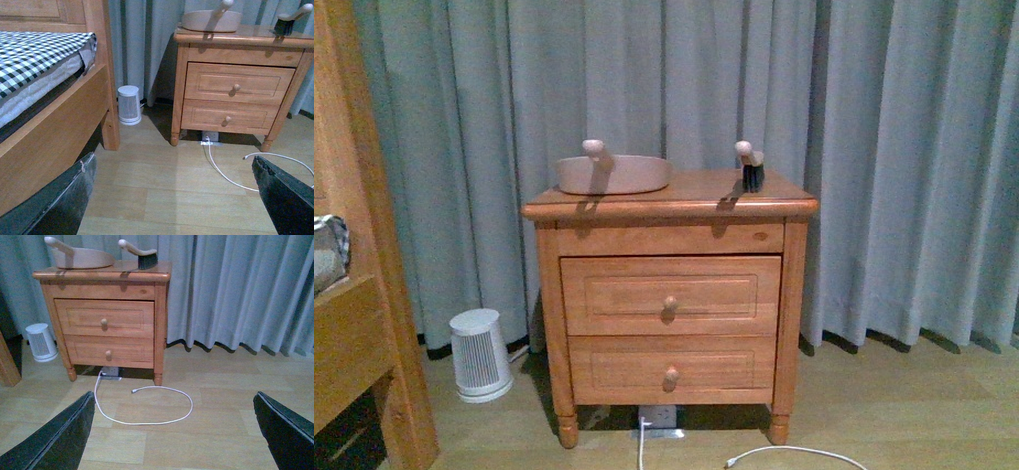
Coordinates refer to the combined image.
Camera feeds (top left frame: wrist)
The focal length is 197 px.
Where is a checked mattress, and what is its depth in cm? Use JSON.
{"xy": [34, 54], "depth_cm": 37.9}
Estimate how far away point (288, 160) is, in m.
0.841
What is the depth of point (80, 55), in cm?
51.9
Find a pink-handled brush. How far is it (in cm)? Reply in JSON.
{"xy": [291, 20], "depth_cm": 63.4}
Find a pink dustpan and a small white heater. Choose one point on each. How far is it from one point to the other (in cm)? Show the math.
Pink dustpan: pixel (212, 20), depth ≈ 64.2 cm
Small white heater: pixel (129, 105), depth ≈ 97.8 cm
Difference in the image plane ≈ 40.9 cm
Depth difference = 97.8 − 64.2 = 33.6 cm
Straight-line distance = √(difference in the image plane² + depth difference²) = √(40.9² + 33.6²) = 52.9 cm
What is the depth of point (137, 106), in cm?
101.3
